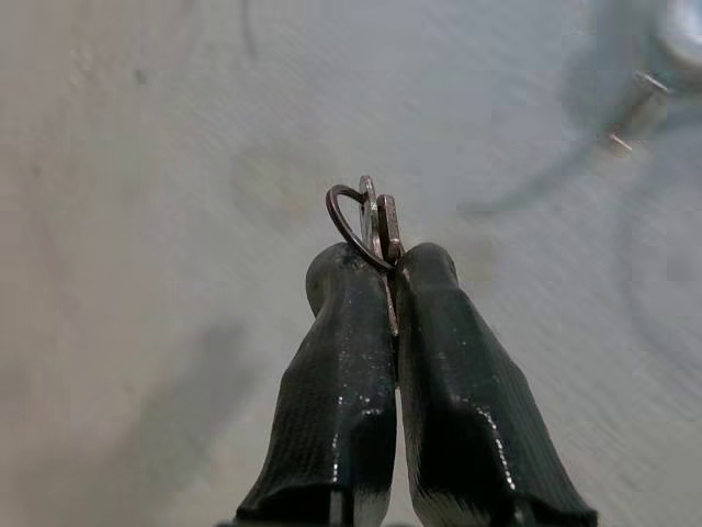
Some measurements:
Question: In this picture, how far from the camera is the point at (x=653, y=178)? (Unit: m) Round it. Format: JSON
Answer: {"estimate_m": 0.12}

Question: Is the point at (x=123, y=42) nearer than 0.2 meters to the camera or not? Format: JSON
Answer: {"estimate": false}

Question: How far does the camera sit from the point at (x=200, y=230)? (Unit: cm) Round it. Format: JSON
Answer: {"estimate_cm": 25}

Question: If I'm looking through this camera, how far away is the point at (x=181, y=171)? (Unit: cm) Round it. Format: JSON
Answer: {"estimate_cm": 26}

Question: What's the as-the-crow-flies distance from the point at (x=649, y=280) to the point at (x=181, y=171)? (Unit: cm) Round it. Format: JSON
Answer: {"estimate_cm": 24}

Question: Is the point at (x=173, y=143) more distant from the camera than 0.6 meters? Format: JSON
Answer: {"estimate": false}

